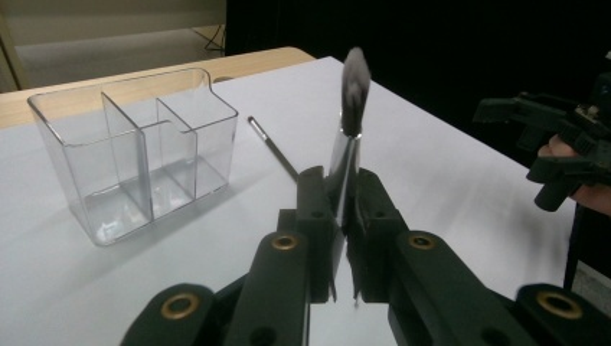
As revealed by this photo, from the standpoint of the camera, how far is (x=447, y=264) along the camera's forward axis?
0.198ft

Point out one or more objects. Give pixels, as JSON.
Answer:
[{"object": "makeup brush", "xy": [350, 108]}]

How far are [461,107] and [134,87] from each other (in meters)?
1.000

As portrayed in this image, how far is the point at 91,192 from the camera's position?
0.662 feet

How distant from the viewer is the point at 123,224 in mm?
240

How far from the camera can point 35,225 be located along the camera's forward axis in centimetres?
23.8

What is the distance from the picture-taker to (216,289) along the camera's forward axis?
9.40 inches

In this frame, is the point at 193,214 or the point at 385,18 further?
the point at 385,18

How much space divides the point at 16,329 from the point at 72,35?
145.2 cm

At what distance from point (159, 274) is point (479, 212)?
1.193ft

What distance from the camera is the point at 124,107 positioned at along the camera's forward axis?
0.245 m

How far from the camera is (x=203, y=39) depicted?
195.8 centimetres

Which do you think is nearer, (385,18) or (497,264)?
(497,264)

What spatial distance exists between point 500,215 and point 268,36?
1.365 m

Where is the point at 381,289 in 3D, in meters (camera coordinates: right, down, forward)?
(0.019, 0.029, 0.079)

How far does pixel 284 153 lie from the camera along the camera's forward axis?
38.1 centimetres

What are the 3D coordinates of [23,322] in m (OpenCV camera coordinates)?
(-0.175, 0.093, 0.193)

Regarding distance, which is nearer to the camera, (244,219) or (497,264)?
(244,219)
